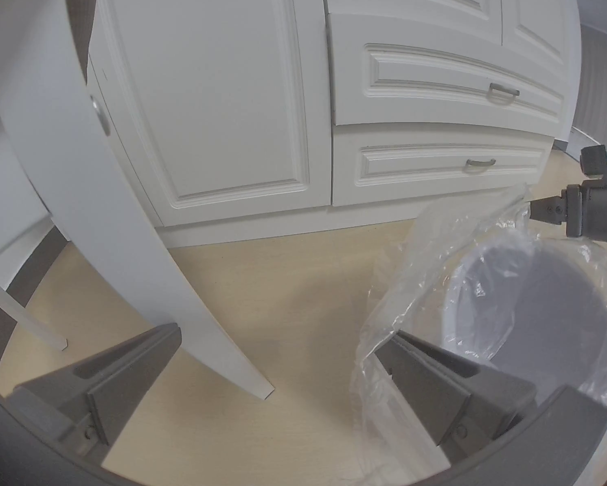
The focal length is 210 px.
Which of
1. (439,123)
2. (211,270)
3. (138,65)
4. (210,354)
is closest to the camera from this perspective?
(210,354)

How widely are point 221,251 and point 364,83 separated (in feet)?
1.530

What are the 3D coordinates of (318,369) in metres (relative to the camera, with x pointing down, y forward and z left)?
(0.201, 0.312, -0.029)

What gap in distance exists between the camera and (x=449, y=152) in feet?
1.335

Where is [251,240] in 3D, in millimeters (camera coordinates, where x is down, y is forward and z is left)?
(-4, 520, 130)

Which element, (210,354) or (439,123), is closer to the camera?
(210,354)

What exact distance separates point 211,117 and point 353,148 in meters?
0.265

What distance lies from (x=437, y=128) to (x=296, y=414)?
560 mm

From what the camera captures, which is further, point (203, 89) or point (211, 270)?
point (211, 270)

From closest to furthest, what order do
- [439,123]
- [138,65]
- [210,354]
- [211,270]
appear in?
[210,354] → [138,65] → [439,123] → [211,270]

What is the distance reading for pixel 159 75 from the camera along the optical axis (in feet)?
0.740

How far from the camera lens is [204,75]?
0.246m

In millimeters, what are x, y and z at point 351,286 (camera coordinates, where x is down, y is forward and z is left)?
(87, 418, -95)

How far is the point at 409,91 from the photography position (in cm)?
29.8

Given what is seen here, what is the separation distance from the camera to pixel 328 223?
0.513 metres

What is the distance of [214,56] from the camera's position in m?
0.228

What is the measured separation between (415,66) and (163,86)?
425 millimetres

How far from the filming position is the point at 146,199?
0.383 m

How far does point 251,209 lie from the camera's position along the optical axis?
1.457 ft

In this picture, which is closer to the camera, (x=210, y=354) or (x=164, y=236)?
(x=210, y=354)

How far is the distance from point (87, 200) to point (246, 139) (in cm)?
34.2

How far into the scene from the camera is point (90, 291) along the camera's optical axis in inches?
15.61

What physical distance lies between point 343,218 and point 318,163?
0.165 m
